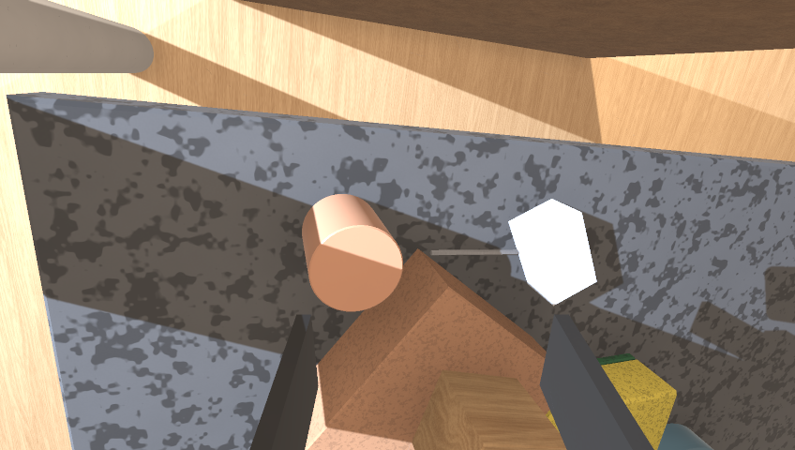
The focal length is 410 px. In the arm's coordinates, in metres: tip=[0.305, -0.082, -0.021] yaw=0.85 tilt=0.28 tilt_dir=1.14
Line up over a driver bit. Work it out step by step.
Driver bit: at (474, 252)
Going straight down, the gripper lands at: (379, 258)
Error right in the image ≈ 0.063 m
Error up in the image ≈ -0.023 m
Image right, in the arm's axes = (cos(yaw), sin(yaw)) = (cos(0.85), sin(0.85)) = (0.660, 0.751)
Image up, in the arm's axes = (-sin(yaw), cos(yaw)) = (-0.751, 0.660)
Move = error right × image right + error up × image up = 0.063 × (0.660, 0.751) + (-0.023) × (-0.751, 0.660) = (0.059, 0.032) m
Target = tip + move = (0.305, -0.082) + (0.059, 0.032) = (0.364, -0.050) m
Length of the move = √(0.059² + 0.032²) = 0.067 m
Lined up before the move (within 0.02 m)? 0.067 ≥ 0.02, so no
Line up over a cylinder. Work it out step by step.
Cylinder: at (350, 254)
Going straight down, the gripper lands at: (379, 258)
Error right in the image ≈ -0.012 m
Error up in the image ≈ 0.003 m
Image right, in the arm's axes = (cos(yaw), sin(yaw)) = (cos(0.85), sin(0.85)) = (0.660, 0.751)
Image up, in the arm's axes = (-sin(yaw), cos(yaw)) = (-0.751, 0.660)
Move = error right × image right + error up × image up = -0.012 × (0.660, 0.751) + 0.003 × (-0.751, 0.660) = (-0.010, -0.007) m
Target = tip + move = (0.305, -0.082) + (-0.010, -0.007) = (0.295, -0.089) m
Length of the move = √((-0.010)² + (-0.007)²) = 0.012 m
Lined up before the move (within 0.02 m)? 0.012 < 0.02, so yes
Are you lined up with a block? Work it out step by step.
Block: at (553, 250)
Going straight down, the gripper lands at: (379, 258)
Error right in the image ≈ 0.095 m
Error up in the image ≈ -0.016 m
Image right, in the arm's axes = (cos(yaw), sin(yaw)) = (cos(0.85), sin(0.85)) = (0.660, 0.751)
Image up, in the arm's axes = (-sin(yaw), cos(yaw)) = (-0.751, 0.660)
Move = error right × image right + error up × image up = 0.095 × (0.660, 0.751) + (-0.016) × (-0.751, 0.660) = (0.075, 0.061) m
Target = tip + move = (0.305, -0.082) + (0.075, 0.061) = (0.380, -0.021) m
Length of the move = √(0.075² + 0.061²) = 0.097 m
Lined up (within 0.02 m)? 0.097 ≥ 0.02, so no
